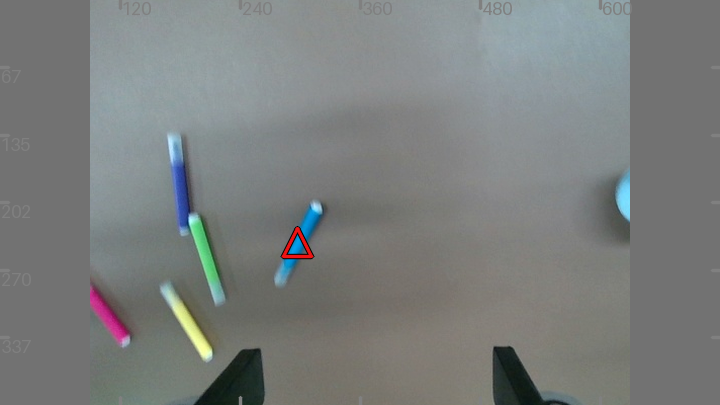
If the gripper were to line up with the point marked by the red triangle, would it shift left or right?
It's left for the point marked by the red triangle.
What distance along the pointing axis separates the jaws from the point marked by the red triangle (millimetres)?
Around 354 millimeters to go.
